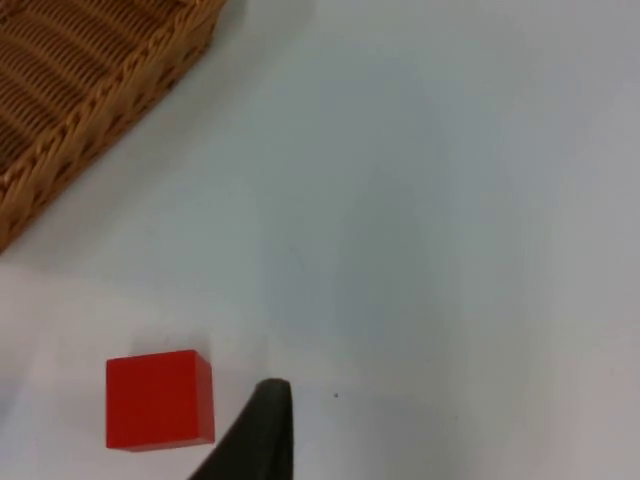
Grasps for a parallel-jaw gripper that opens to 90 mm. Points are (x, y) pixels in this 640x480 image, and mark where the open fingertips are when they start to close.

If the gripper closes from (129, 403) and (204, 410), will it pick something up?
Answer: No

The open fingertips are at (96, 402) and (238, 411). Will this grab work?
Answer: Yes

